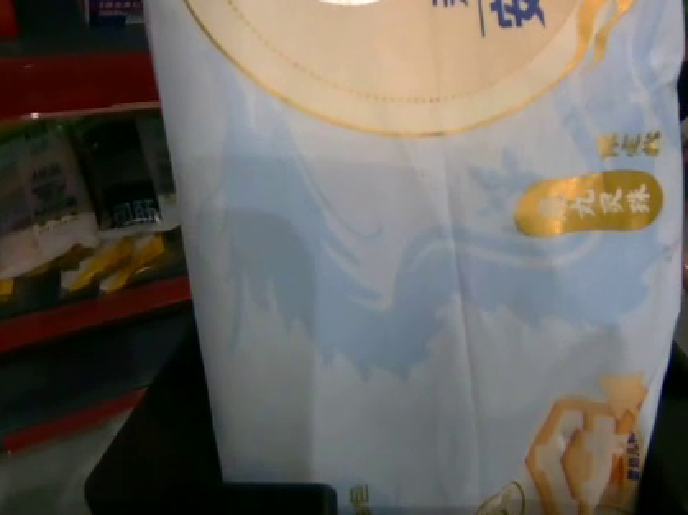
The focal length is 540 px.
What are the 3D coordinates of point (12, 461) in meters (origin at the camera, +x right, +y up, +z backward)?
(-0.585, -0.362, -0.967)

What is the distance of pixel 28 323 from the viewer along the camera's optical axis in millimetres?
638

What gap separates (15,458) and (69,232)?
1.936 feet

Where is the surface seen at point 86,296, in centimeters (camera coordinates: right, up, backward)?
(-31.2, -4.7, -66.1)

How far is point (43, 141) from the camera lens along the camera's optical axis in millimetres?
649

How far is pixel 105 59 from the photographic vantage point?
0.335 m

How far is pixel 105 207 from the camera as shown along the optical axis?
62.6 cm

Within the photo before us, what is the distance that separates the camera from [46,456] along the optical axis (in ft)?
3.230

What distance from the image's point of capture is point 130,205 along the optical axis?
2.064ft

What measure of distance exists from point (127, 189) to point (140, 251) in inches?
2.97

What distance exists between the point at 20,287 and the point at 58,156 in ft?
0.527

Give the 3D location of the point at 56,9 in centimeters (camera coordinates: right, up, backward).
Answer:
(-18.0, 15.6, -33.9)

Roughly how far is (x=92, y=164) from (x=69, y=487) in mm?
651

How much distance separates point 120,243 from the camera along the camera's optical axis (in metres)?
0.638

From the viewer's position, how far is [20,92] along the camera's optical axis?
1.057 feet

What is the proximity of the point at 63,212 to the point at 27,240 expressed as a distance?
0.050m

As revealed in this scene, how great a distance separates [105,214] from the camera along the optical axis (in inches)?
24.52
